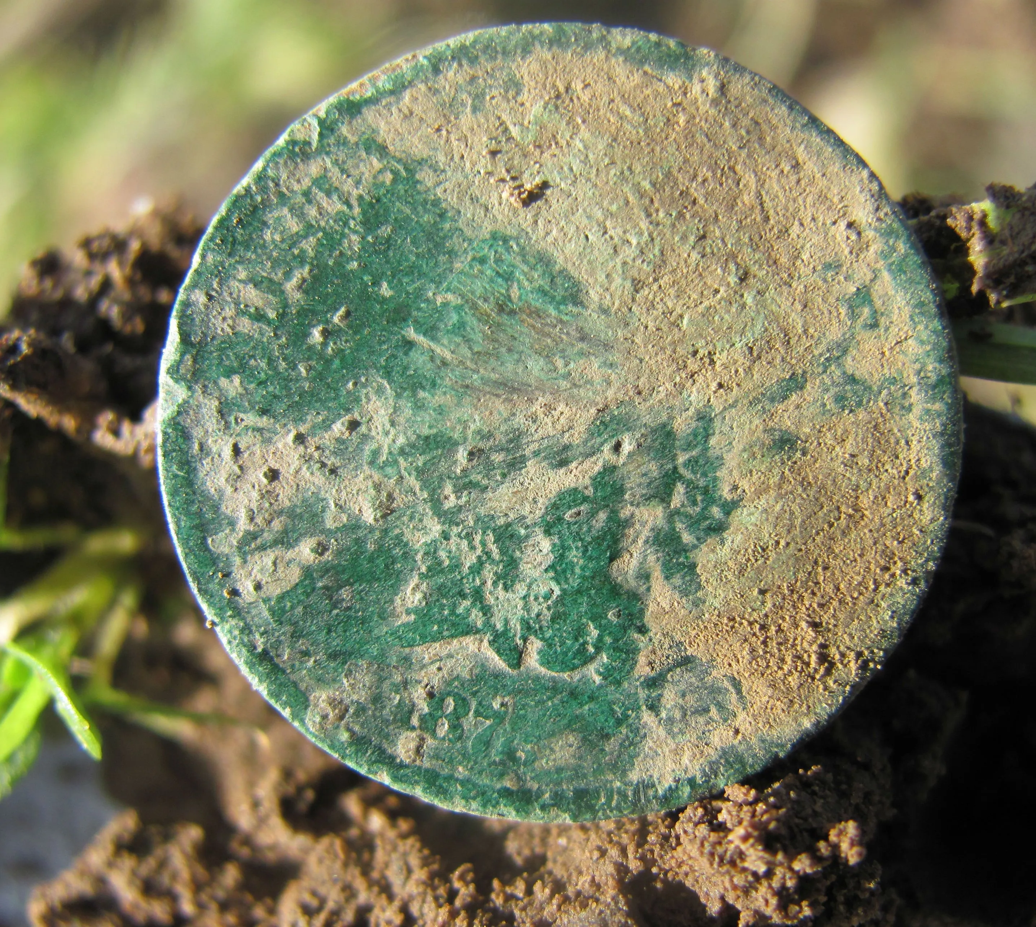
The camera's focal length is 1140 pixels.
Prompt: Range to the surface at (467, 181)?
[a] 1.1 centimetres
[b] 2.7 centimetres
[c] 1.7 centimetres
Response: [b] 2.7 centimetres

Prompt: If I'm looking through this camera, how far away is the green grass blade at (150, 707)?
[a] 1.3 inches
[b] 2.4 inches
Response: [a] 1.3 inches

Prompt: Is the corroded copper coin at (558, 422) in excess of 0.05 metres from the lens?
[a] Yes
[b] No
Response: [b] No

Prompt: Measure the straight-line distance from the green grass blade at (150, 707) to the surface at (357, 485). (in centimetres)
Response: 1.0 centimetres

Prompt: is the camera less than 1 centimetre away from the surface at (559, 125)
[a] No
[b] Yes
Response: [a] No

